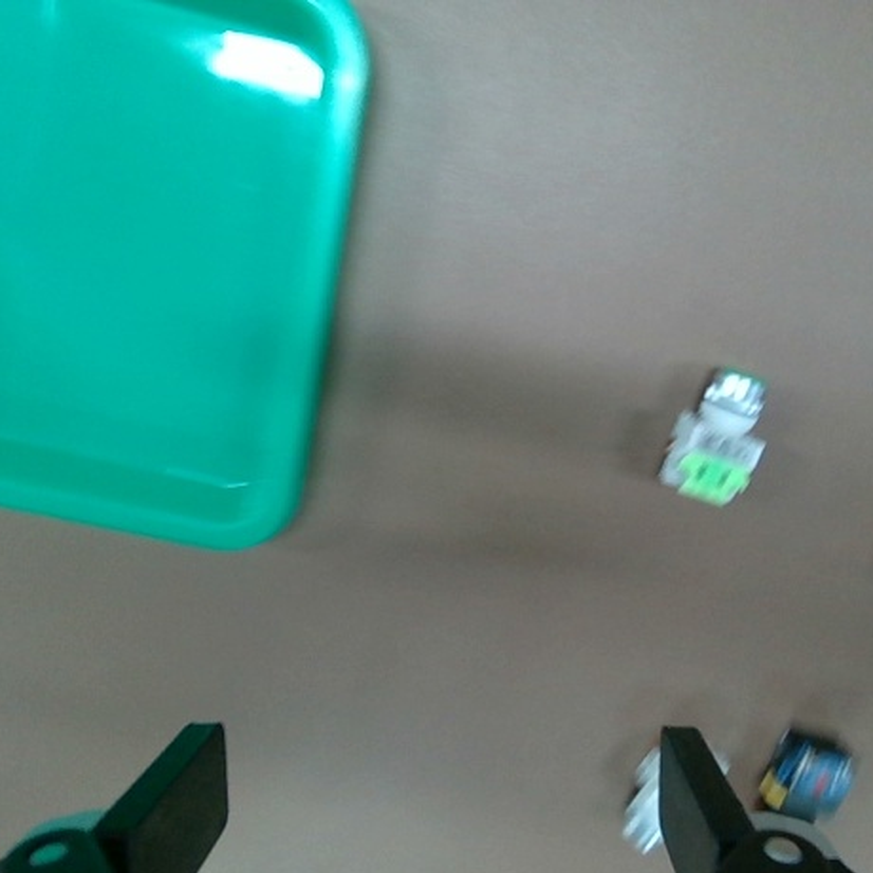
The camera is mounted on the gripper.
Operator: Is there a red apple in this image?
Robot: no
